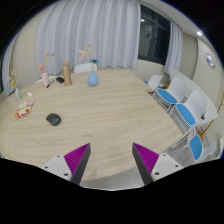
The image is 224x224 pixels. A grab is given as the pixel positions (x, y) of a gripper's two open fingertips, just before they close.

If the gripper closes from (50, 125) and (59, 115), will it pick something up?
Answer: Yes

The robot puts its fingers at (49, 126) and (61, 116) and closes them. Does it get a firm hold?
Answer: Yes

